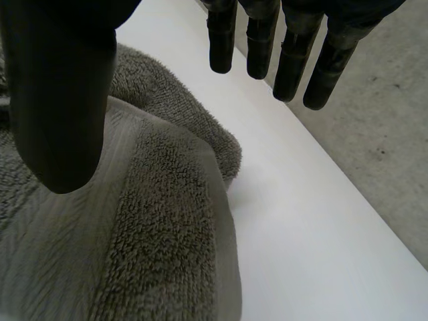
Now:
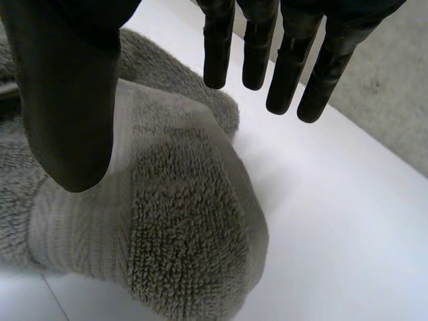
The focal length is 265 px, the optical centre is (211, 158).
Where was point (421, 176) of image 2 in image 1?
[409, 253]
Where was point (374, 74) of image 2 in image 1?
[381, 142]
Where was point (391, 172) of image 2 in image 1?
[380, 243]
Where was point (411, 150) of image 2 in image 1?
[404, 225]
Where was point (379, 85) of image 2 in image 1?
[384, 154]
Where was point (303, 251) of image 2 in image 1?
[275, 312]
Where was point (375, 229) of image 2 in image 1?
[353, 302]
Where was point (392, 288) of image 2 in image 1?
out of view
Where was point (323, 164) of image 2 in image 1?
[314, 221]
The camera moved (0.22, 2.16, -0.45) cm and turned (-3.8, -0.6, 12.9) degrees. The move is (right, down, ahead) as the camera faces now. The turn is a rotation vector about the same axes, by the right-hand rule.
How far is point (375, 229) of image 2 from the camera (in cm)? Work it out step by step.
Match in image 1: (353, 302)
Lens distortion: small
Corrected for the turn = (353, 302) rotated by (3.8, 0.6, -12.9) degrees = (378, 247)
Shift in y = 247 - 229 = 18 px
Pixels from centre = 247 - 158 = 89 px
Depth = (focal length × move down - pixels from centre × move ahead) / shift = (265 × 2.16 - 89 × (-0.45)) / 18 = (572.4 - (-40.05)) / 18 = 612.45 / 18 = 34.0 cm
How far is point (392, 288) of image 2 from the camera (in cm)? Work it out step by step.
Match in image 1: out of view, so can't triangulate
Depth ≈ 29.0 cm
